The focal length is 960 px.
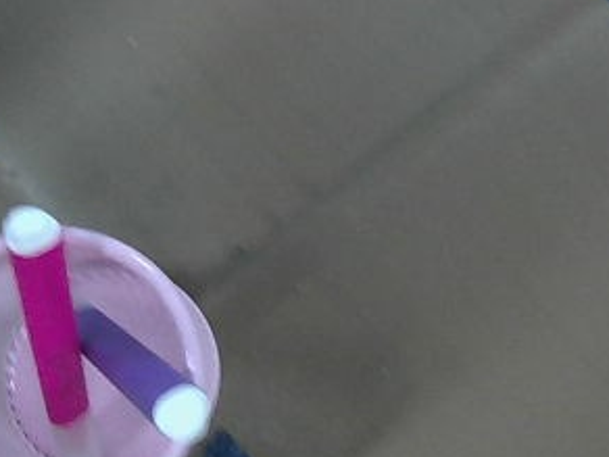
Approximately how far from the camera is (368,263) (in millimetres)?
379

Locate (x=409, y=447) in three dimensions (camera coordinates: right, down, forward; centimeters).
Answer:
(4.0, 8.3, 37.0)

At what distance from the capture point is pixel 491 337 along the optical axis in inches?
14.77

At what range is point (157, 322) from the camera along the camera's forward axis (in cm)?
29.0

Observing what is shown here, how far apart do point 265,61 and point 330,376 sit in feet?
0.421

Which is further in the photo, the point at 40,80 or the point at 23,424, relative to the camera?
the point at 40,80

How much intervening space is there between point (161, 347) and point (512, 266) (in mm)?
153

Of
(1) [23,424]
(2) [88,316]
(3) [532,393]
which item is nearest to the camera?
(2) [88,316]

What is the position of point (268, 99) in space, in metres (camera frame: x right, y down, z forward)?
(-0.015, -0.052, 0.388)

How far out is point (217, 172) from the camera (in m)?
0.384

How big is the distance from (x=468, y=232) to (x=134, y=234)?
13.1 centimetres

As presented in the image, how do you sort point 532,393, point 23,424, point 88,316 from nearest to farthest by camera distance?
point 88,316
point 23,424
point 532,393

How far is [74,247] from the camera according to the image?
28.5cm

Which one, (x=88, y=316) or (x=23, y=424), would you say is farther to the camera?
(x=23, y=424)

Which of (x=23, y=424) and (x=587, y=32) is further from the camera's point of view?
(x=587, y=32)

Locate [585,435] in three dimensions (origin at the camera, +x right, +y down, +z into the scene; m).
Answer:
(0.106, 0.078, 0.371)

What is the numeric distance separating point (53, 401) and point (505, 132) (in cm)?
20.0

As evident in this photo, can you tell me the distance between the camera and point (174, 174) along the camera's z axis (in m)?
0.384

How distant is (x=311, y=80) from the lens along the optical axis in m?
0.388

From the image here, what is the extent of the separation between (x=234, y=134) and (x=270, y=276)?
59 mm

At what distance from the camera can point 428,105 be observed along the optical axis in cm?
38.7

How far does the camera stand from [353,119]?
1.267 ft

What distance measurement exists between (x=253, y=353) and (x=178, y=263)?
0.046 metres
